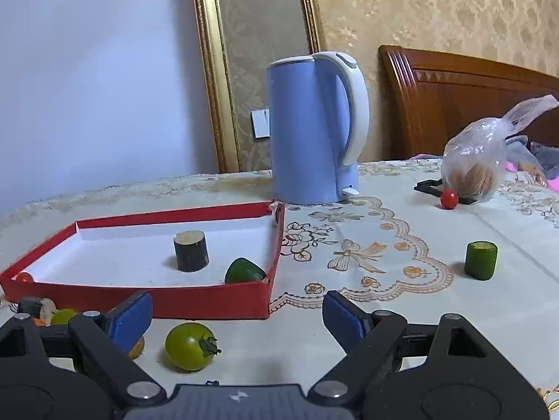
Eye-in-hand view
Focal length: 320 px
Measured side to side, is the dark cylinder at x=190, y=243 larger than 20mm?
yes
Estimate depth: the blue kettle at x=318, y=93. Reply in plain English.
Roughly 441mm.
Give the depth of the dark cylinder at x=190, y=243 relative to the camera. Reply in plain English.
The dark cylinder at x=190, y=243 sits about 326mm away.
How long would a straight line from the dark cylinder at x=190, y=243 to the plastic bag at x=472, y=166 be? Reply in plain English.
Estimated: 399mm.
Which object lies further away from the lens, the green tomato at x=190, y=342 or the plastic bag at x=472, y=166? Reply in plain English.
The farther one is the plastic bag.
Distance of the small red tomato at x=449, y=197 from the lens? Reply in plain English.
Close to 383mm.
